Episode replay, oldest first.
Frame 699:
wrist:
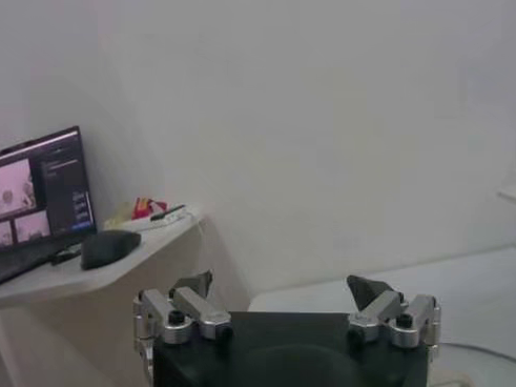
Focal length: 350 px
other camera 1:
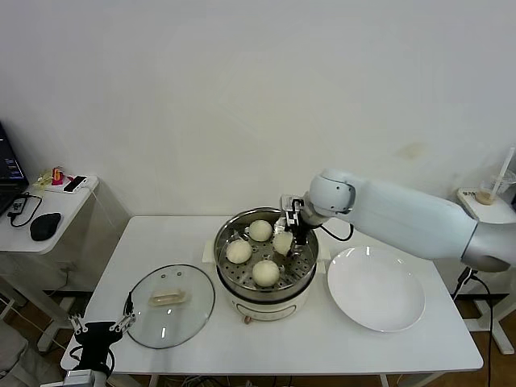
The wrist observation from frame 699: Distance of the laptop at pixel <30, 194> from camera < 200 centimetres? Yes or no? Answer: Yes.
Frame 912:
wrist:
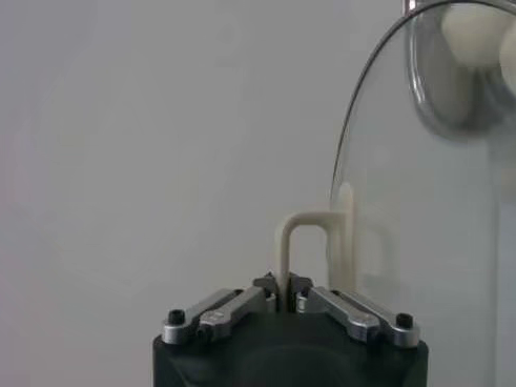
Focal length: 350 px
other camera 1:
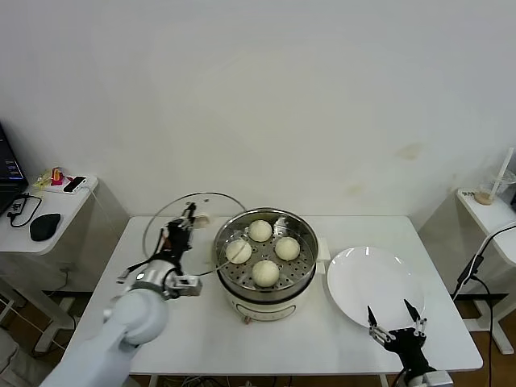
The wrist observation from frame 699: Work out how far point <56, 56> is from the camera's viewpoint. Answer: About 76.3 centimetres.
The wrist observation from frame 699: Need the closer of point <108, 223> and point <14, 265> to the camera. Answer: Point <14, 265>.
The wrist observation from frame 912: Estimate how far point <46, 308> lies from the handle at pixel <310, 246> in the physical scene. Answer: About 41.7 centimetres.
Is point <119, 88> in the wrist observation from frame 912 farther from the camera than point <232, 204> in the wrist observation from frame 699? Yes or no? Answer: No.
